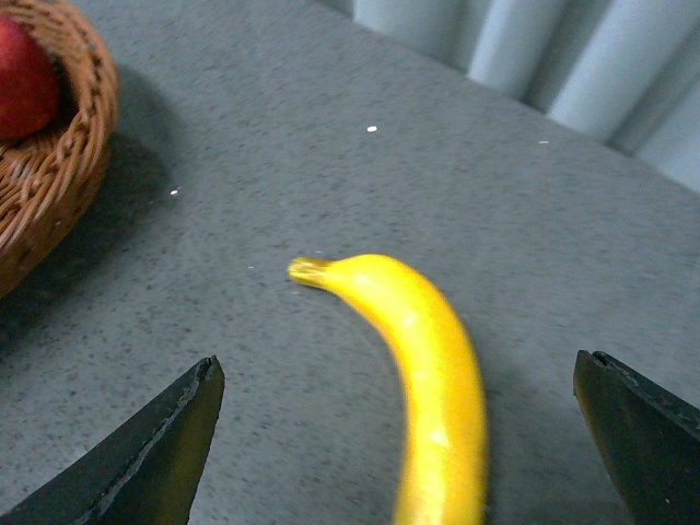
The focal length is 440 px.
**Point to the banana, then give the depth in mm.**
(432,371), 202 millimetres

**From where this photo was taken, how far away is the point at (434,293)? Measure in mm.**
224 millimetres.

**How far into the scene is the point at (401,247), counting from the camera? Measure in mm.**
274 millimetres.

